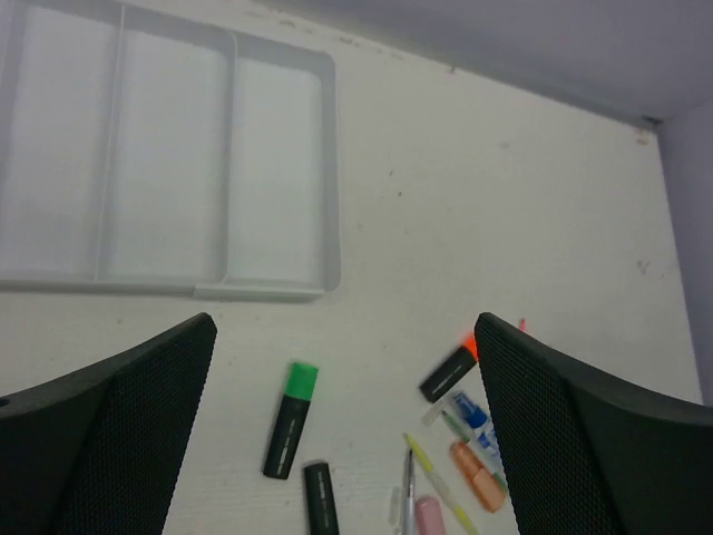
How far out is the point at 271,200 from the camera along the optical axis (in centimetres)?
45.0

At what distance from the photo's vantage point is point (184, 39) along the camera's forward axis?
441 millimetres

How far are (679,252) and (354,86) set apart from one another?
0.644 metres

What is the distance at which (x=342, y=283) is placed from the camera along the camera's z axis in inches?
18.39

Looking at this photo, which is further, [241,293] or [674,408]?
[241,293]

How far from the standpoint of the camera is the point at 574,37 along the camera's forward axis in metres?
0.600

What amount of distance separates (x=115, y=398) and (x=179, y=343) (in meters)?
0.031

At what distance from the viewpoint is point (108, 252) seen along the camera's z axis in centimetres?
37.7

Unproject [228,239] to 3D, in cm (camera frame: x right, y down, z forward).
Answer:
(-13.0, -3.1, 41.8)

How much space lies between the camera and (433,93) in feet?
1.892

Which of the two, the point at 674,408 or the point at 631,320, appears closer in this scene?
the point at 674,408

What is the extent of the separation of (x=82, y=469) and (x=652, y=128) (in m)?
0.962

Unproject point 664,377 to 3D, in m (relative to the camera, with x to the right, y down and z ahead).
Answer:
(0.455, 0.161, 0.649)

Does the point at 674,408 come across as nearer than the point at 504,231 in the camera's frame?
Yes

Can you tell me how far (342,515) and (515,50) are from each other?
639 mm

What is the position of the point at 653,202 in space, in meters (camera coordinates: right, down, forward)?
(0.493, -0.117, 0.730)

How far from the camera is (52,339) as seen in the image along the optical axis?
35.2cm

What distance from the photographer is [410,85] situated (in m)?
0.563

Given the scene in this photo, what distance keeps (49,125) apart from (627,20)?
0.689 m

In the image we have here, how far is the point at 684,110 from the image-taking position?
773 millimetres

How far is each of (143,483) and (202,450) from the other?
1.022 ft

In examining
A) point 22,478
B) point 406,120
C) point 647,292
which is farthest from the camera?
point 647,292

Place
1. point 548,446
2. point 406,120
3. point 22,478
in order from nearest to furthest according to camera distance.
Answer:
point 22,478 → point 548,446 → point 406,120
